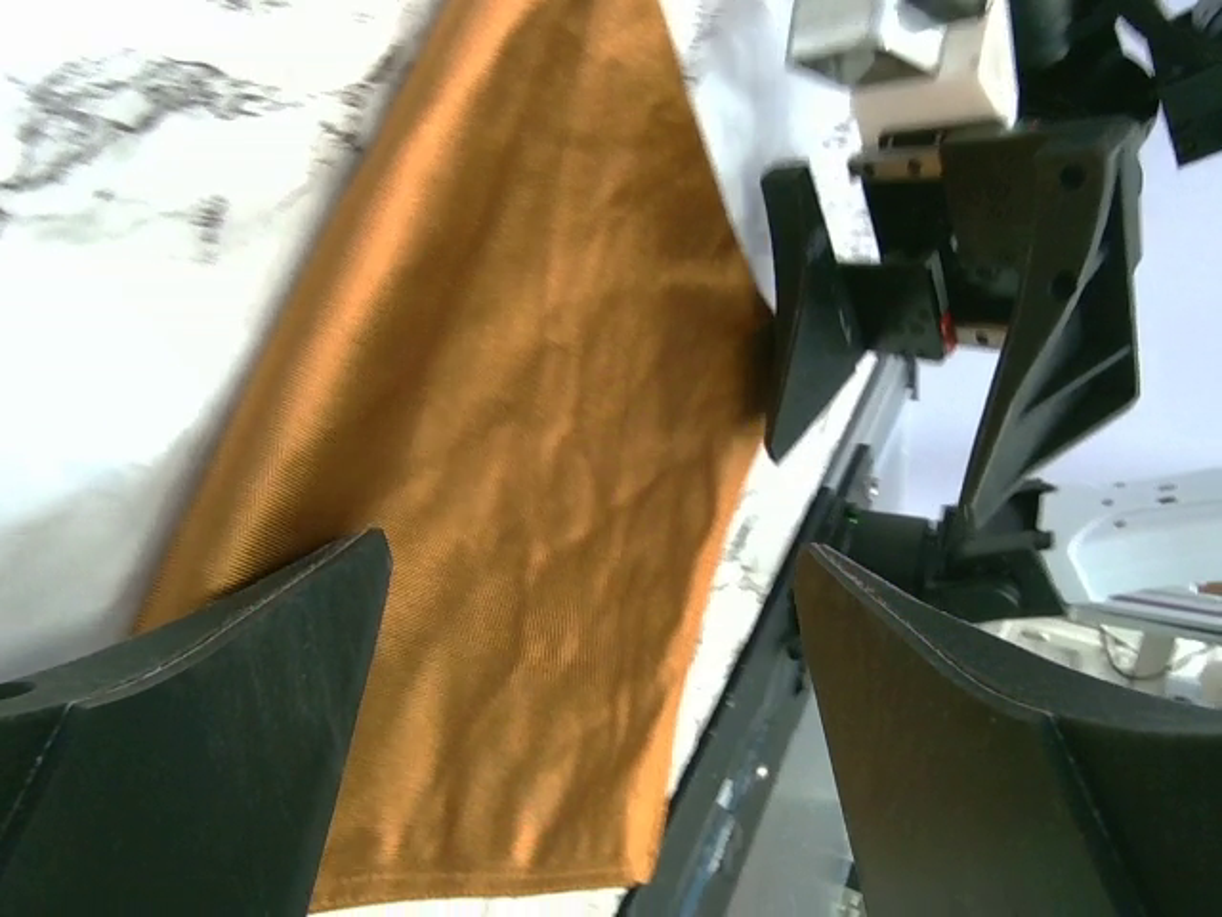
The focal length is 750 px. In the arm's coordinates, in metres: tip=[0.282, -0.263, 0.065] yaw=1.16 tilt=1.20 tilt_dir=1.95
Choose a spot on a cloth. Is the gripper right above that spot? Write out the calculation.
Cloth: pixel (506, 373)
Going straight down, the gripper lands at: (426, 537)
Offset right in the image ≈ 0.031 m
Offset up in the image ≈ 0.036 m
Image right, in the arm's axes = (cos(yaw), sin(yaw)) = (cos(1.16), sin(1.16)) = (0.399, 0.917)
Image up, in the arm's axes = (-sin(yaw), cos(yaw)) = (-0.917, 0.399)
Move = offset right × image right + offset up × image up = 0.031 × (0.399, 0.917) + 0.036 × (-0.917, 0.399) = (-0.021, 0.043) m
Goal = tip + move = (0.282, -0.263) + (-0.021, 0.043) = (0.261, -0.220) m
Length of the move = √((-0.021)² + 0.043²) = 0.048 m
Lined up (within 0.02 m)? 0.048 ≥ 0.02, so no
